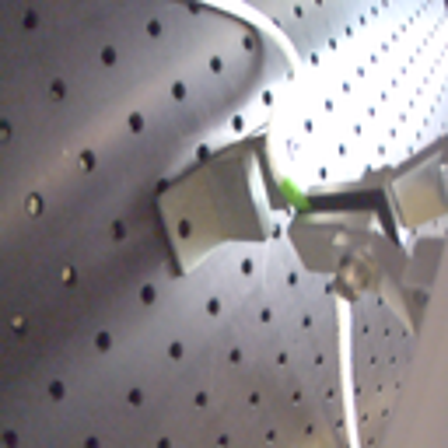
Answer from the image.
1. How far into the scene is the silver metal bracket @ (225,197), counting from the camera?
It's 162 mm away.
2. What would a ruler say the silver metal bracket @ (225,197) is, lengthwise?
close to 44 mm
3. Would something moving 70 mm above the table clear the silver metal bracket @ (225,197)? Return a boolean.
True
